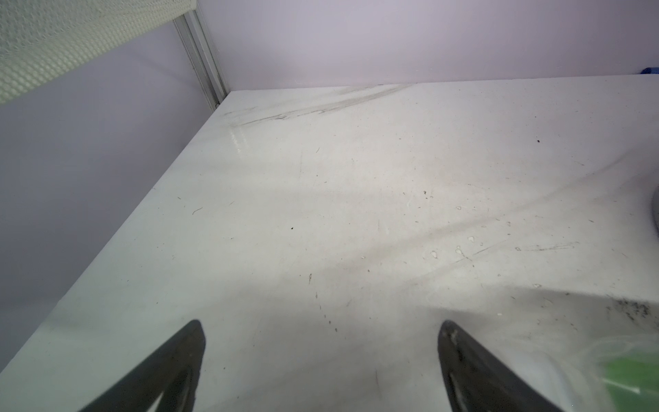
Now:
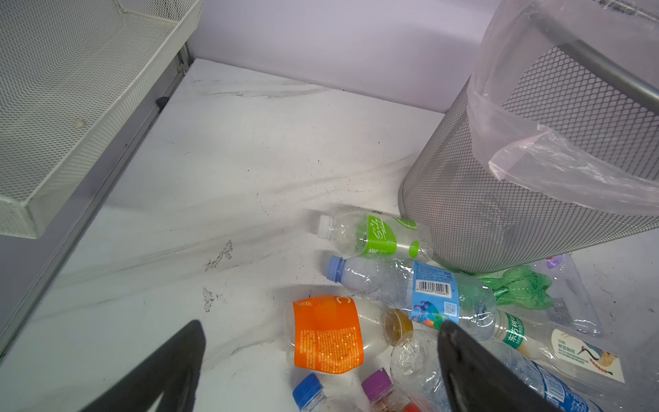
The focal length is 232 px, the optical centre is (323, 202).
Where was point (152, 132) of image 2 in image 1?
[156, 186]
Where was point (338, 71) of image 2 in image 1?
[421, 59]
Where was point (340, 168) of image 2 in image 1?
[477, 201]
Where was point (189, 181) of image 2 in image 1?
[189, 261]
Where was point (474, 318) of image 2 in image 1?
out of view
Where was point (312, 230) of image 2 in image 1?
hidden
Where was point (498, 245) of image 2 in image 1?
out of view
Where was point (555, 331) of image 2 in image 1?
out of view
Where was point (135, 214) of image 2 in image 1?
[80, 343]
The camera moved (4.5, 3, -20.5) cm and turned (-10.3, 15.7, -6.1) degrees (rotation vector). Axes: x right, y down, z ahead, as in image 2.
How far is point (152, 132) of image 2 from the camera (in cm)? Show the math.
Same point in image 1: (156, 186)
Lens distortion: small
Corrected for the turn = (156, 186) rotated by (10.3, -15.7, 6.1) degrees = (27, 102)
Parallax in x = 27 - 152 = -125 px
Pixels from centre = 27 - 323 = -296 px
Depth = (focal length × move right - pixels from centre × move ahead) / parallax = (232 × 4.5 - (-296) × (-20.5)) / (-125) = (1044 - 6068) / (-125) = -5024 / (-125) = 40.2 cm
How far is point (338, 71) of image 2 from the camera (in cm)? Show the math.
Same point in image 1: (421, 59)
Lens distortion: small, but non-square pixels can throw off triangulation
Depth ≈ 56.0 cm
